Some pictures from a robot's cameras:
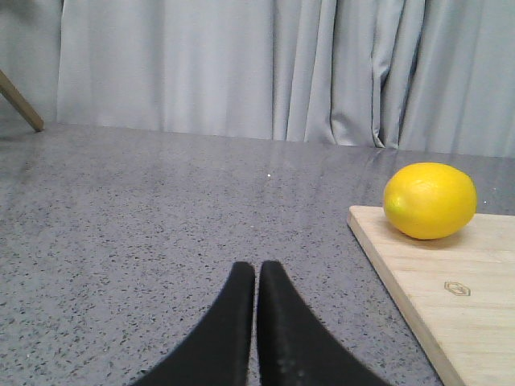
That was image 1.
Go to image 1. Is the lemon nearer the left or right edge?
right
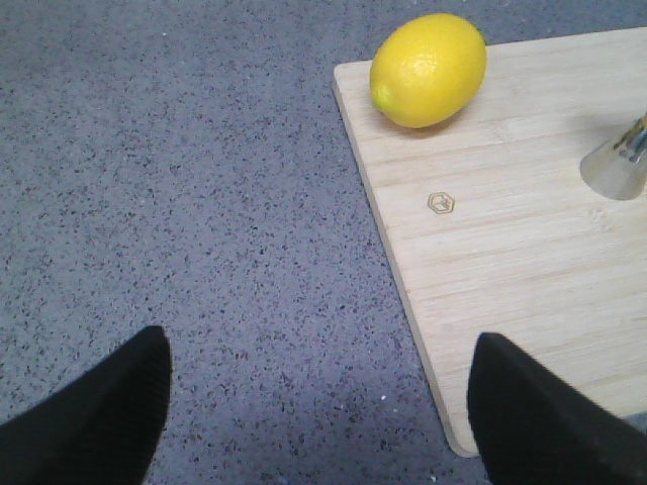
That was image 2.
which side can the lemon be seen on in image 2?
right
